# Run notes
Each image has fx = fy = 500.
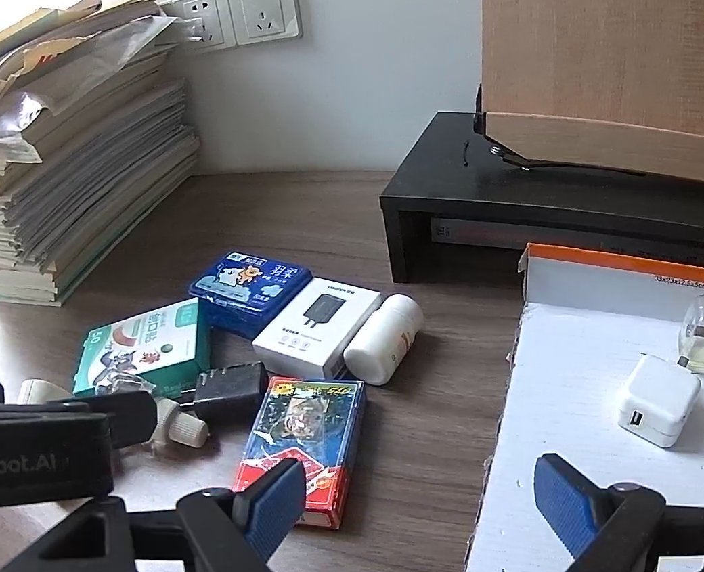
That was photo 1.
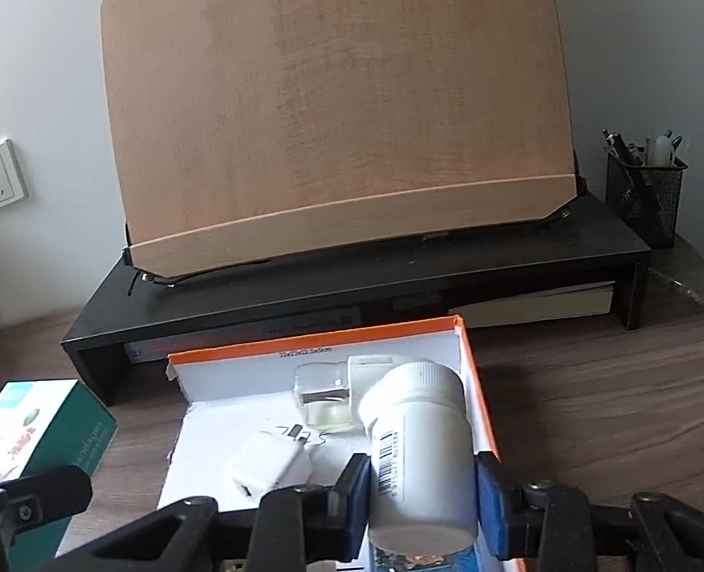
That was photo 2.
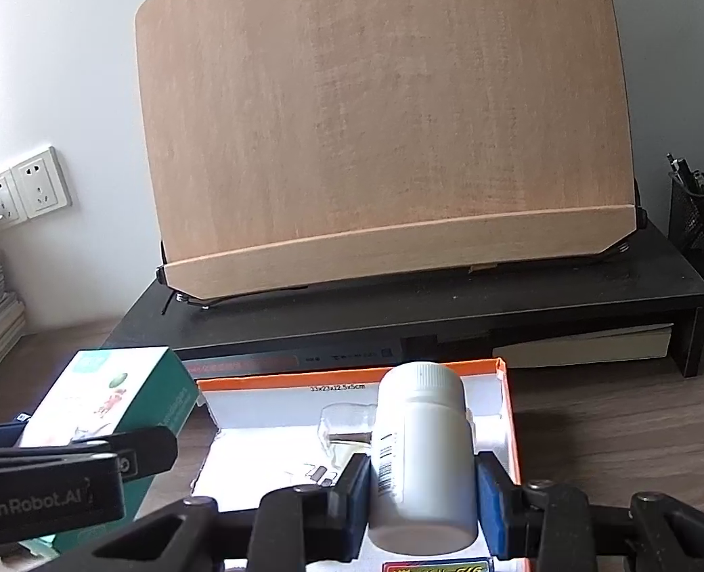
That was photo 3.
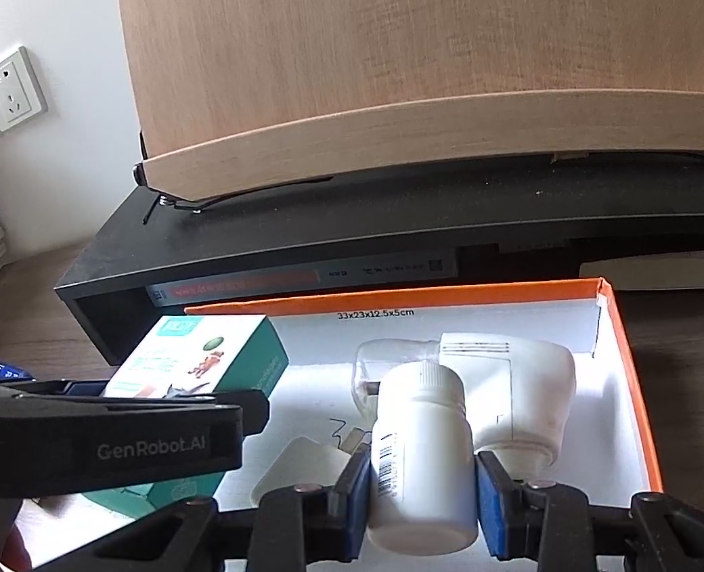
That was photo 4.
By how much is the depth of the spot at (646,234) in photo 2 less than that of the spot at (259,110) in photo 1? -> 11.2 cm.
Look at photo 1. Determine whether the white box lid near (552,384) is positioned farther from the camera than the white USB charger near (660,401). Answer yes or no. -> Yes.
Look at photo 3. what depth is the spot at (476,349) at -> 36.1 cm.
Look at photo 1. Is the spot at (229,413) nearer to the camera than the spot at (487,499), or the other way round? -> The spot at (487,499).
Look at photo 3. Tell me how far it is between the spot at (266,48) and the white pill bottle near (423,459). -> 34.5 cm.
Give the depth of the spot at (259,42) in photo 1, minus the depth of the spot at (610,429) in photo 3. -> 23.8 cm.
